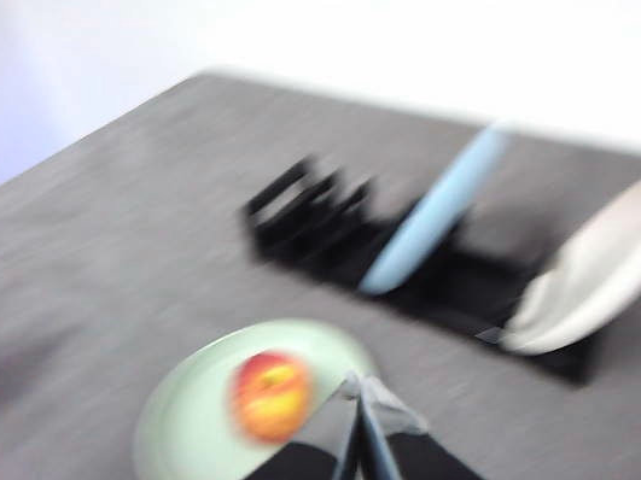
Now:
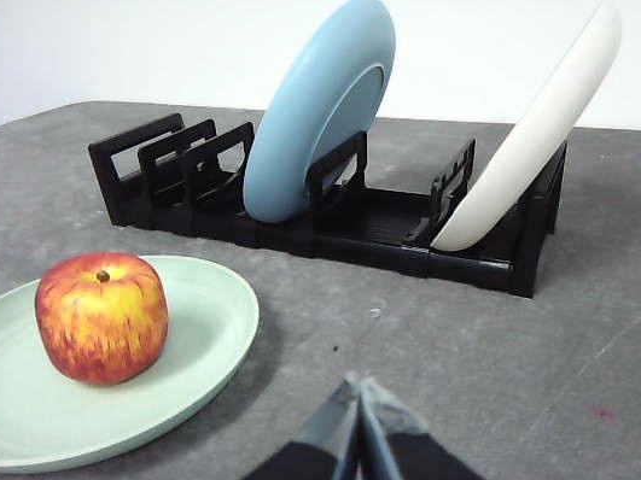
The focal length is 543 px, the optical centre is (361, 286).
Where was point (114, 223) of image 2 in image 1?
[254, 261]
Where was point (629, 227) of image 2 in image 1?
out of view
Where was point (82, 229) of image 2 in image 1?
[230, 265]
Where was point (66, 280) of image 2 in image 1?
[253, 383]
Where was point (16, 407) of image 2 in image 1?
[215, 448]
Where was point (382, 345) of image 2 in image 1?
[462, 425]
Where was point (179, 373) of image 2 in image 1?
hidden
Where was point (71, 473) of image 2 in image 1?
out of view
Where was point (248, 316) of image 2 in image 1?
hidden
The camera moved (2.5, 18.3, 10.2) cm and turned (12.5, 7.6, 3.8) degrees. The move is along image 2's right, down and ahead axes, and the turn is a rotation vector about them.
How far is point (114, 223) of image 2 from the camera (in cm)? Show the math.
Match in image 1: (254, 261)
Lens distortion: small
Corrected for the turn = (254, 261) rotated by (-12.5, -7.6, -3.8) degrees = (177, 392)
Shift in y = 392 - 223 = 169 px
Pixels from centre = 392 - 286 = 106 px
Depth = (focal length * move down - pixels from centre * move ahead) / shift = (543 * 18.3 - 106 * 10.2) / 169 = (9936.9 - 1081.2) / 169 = 8855.7 / 169 = 52.4 cm
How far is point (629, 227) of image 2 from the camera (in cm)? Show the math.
Match in image 1: out of view, so can't triangulate
Depth ≈ 46.5 cm
